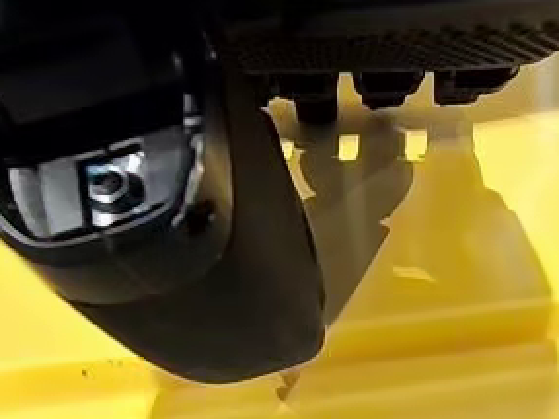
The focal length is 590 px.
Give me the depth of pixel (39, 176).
about 5.6 centimetres
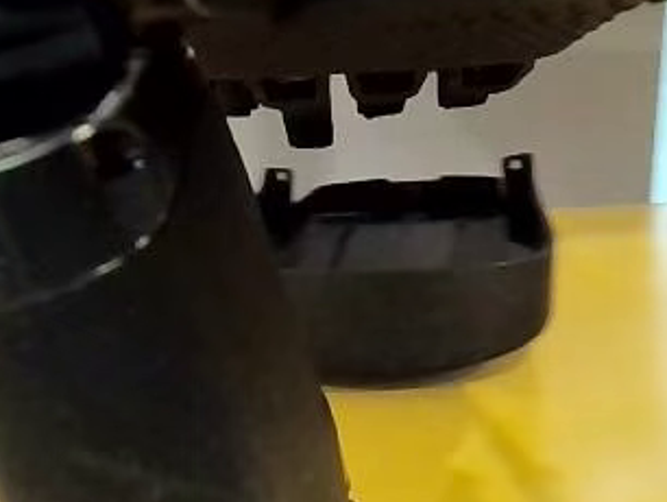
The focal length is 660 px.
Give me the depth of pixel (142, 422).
about 5.3 centimetres
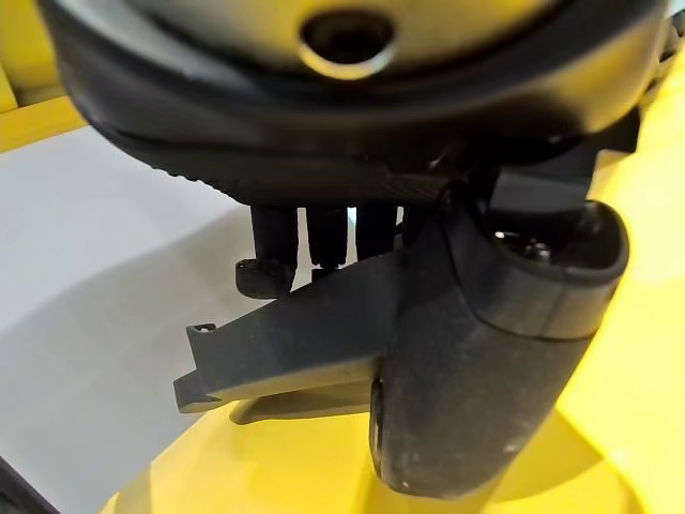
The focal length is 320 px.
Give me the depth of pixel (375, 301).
about 8.3 centimetres
